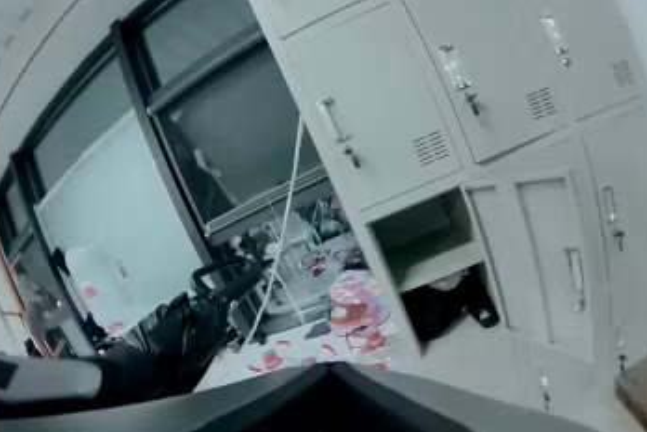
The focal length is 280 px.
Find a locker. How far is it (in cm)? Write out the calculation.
Location: (382, 138)
Endpoints: (311, 129), (429, 86)
Size in the image = sqrt((429 - 311)**2 + (129 - 86)**2) = 126 px
Actual size ~ 27.7 cm
Distance from the camera = focal length * actual size / size in the image = 280 * 27.7 / 126 = 61.6 cm
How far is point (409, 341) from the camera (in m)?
0.71
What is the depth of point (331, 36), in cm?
56.1
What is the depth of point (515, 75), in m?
0.52
